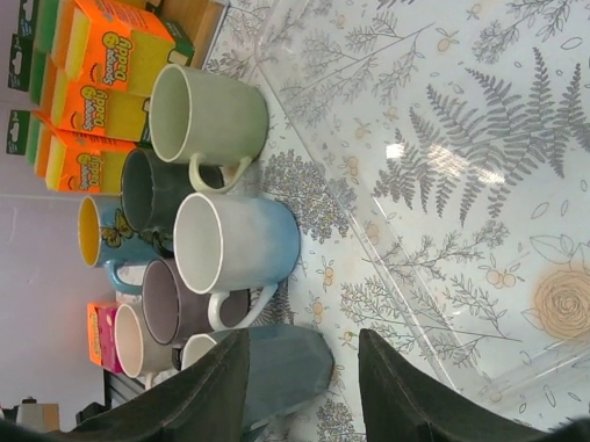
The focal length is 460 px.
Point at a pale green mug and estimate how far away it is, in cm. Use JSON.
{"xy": [207, 116], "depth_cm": 40.2}
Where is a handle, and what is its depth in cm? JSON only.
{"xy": [217, 297], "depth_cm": 40.3}
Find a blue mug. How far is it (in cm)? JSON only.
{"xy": [112, 245], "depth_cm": 51.5}
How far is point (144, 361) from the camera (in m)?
0.508
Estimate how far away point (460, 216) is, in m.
0.307
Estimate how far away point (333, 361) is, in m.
0.409
